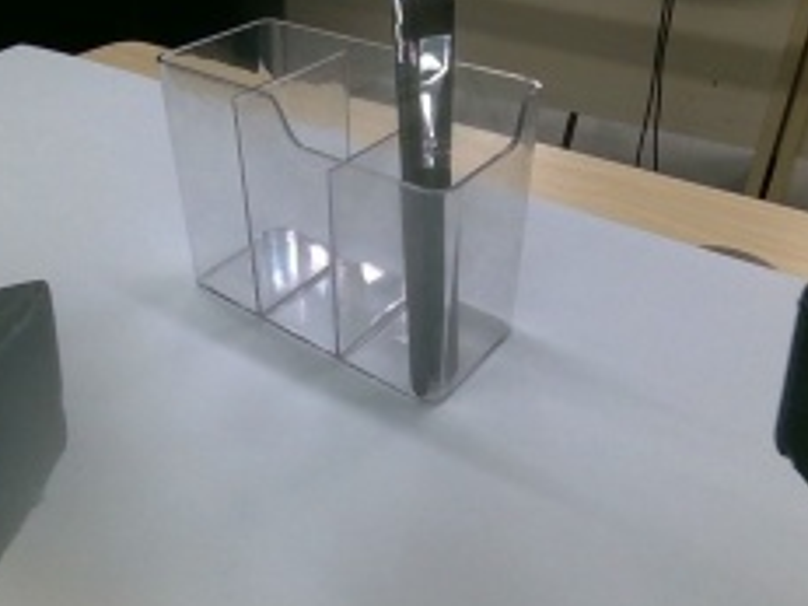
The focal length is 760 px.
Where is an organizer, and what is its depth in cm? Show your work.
Position in the image: (288, 229)
Edge pixels: (176, 168), (520, 248)
Span in pixels = sqrt((520 - 176)^2 + (248 - 168)^2) = 353 px
Real span: about 13.3 cm
Depth = focal length * real span / span in pixels = 760 * 13.3 / 353 = 28.6 cm
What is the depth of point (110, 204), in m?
0.390
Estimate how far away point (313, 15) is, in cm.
172.7
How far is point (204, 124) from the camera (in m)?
0.272
